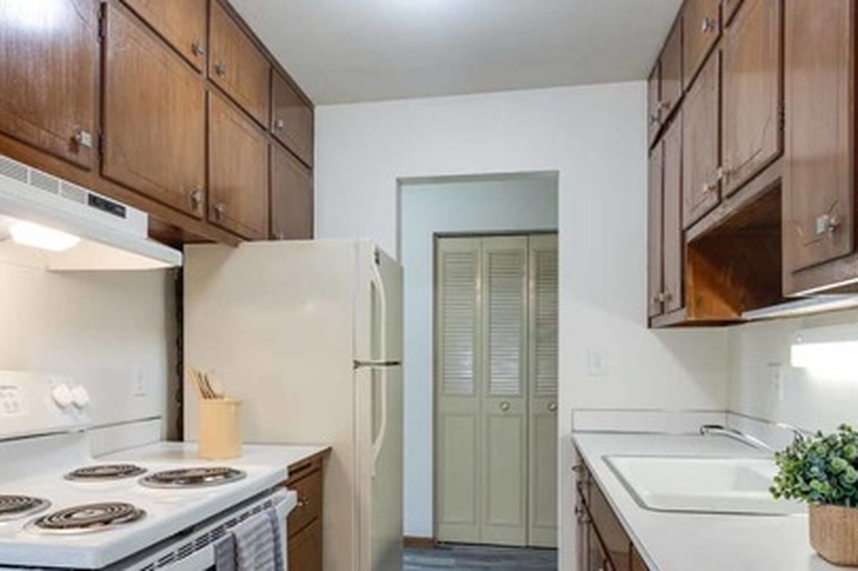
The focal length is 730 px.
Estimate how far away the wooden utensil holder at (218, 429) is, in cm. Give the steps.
Edges: (218, 397), (218, 460)
Actual span ≈ 19.6 cm
Span in pixels = 460 - 397 = 63 px
Distance = focal length · actual span / span in pixels = 730 · 19.6 / 63 = 227.1 cm
